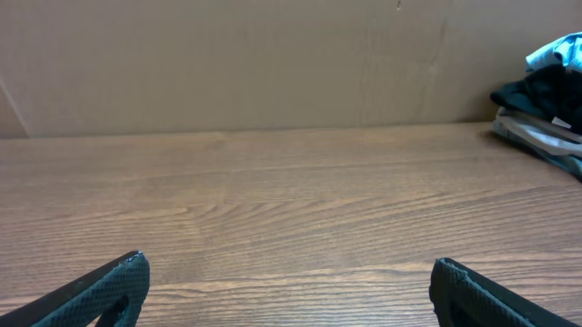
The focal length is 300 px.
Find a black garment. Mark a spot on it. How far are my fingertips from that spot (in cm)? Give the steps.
Where the fingertips would meet: pixel (289, 268), depth: about 9.5 cm
Black garment: pixel (544, 95), depth: about 49.0 cm
Ahead = object depth - fingertip depth = 49.0 - 9.5 = 39.5 cm
Right of the fingertips: about 42.3 cm
Down from the fingertips: about -14.9 cm
Total distance = sqrt(ahead^2 + right^2 + down^2) = sqrt(39.5^2 + 42.3^2 + (-14.9)^2) = 59.8 cm
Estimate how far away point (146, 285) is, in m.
0.096
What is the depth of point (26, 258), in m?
0.313
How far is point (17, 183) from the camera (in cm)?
44.0
